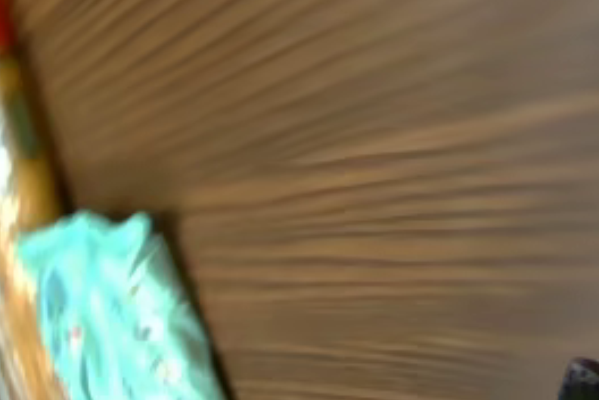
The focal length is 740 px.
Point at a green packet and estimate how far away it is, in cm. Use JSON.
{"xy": [121, 328], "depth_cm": 30.8}
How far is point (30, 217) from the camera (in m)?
0.337
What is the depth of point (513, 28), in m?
0.201
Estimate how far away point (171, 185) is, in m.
0.306
